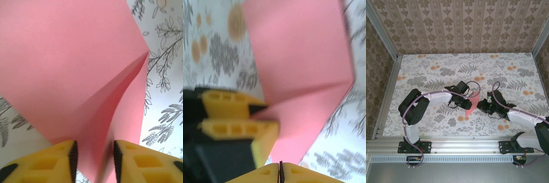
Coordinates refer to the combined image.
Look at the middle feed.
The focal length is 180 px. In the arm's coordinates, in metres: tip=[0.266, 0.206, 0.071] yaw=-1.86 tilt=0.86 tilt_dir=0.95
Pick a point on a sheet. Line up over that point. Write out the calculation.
Sheet: pixel (304, 68)
Going straight down, the gripper lands at: (338, 139)
Gap right in the image ≈ -0.033 m
Gap up in the image ≈ 0.054 m
Image right, in the arm's axes = (cos(yaw), sin(yaw)) = (cos(-1.86), sin(-1.86)) = (-0.285, -0.958)
Image up, in the arm's axes = (-sin(yaw), cos(yaw)) = (0.958, -0.285)
Move = gap right × image right + gap up × image up = -0.033 × (-0.285, -0.958) + 0.054 × (0.958, -0.285) = (0.061, 0.016) m
Target = tip + move = (0.266, 0.206) + (0.061, 0.016) = (0.327, 0.222) m
Distance to move = √(0.061² + 0.016²) = 0.063 m
Lined up before the move (within 0.02 m)? 0.063 ≥ 0.02, so no
